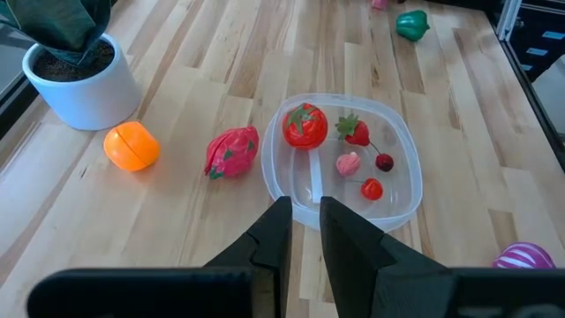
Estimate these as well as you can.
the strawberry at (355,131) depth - 14 inches
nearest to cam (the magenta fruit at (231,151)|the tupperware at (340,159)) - the magenta fruit
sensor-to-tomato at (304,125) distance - 12 inches
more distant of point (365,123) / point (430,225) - point (365,123)
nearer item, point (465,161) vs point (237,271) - point (237,271)
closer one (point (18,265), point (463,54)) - point (18,265)
